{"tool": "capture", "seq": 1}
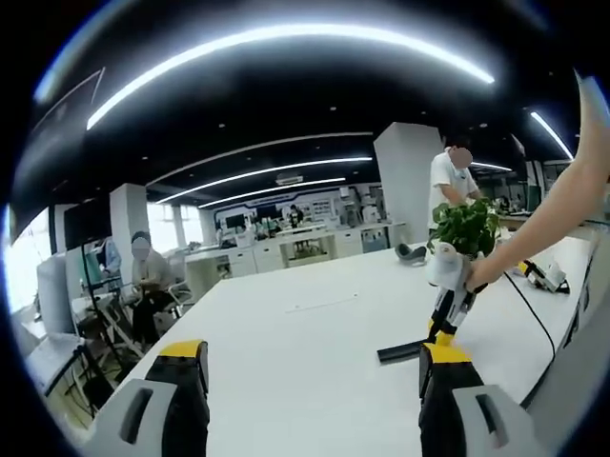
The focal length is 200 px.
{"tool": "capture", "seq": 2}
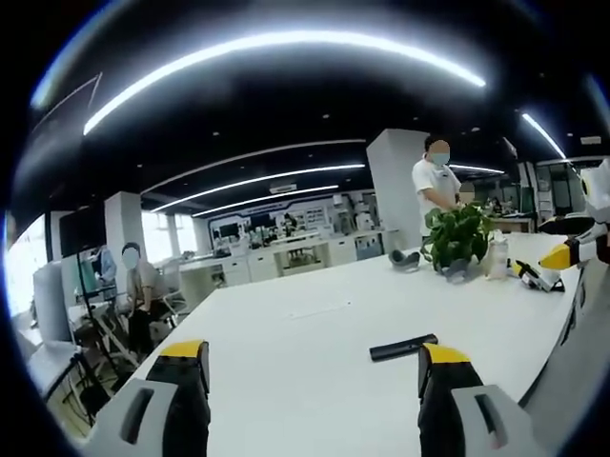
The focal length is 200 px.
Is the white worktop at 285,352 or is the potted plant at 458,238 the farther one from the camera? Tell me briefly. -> The potted plant is deeper.
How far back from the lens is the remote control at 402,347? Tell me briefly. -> Roughly 1.2 feet from the viewpoint.
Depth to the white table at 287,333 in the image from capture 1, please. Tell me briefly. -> Its depth is about 1.6 feet.
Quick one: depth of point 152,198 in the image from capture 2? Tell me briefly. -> I'd say 11.9 feet.
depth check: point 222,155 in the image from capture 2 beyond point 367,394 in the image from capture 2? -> yes
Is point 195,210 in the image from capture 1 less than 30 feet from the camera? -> yes
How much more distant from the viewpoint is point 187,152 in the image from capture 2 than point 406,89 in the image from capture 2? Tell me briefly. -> About 2.6 feet.
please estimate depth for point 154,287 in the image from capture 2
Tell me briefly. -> It's 5.6 feet away.
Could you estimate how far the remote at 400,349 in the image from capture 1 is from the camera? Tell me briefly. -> 1.1 feet, roughly.
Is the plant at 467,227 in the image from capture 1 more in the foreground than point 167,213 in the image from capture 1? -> yes
